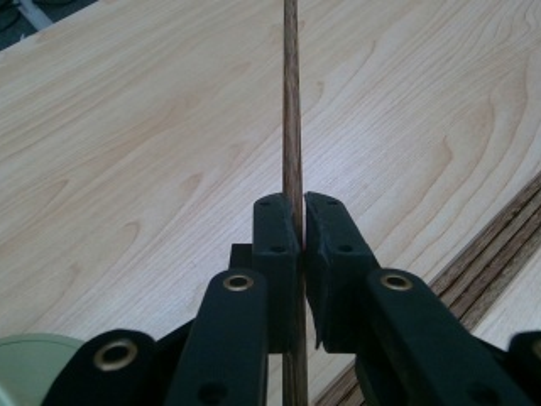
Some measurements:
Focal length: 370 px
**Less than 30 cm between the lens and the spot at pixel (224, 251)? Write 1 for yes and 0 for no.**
1

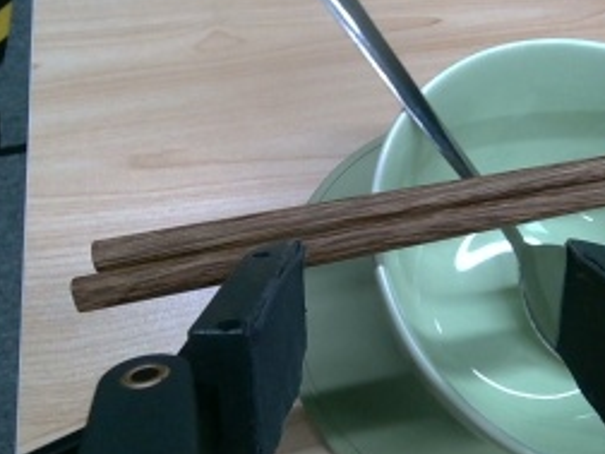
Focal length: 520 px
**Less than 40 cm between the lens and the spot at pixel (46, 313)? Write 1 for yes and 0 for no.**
1

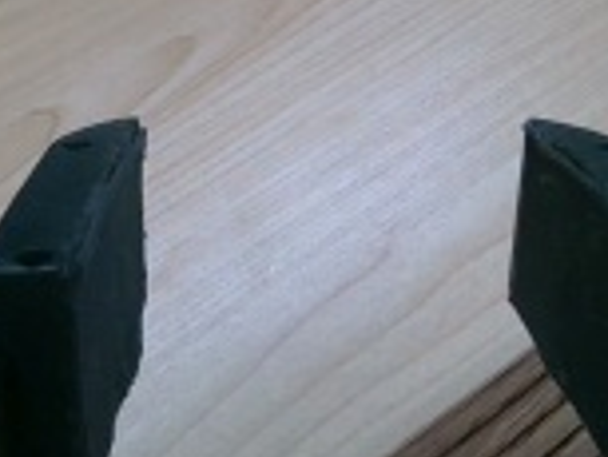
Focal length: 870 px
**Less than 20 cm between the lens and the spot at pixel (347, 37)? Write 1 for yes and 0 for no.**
0

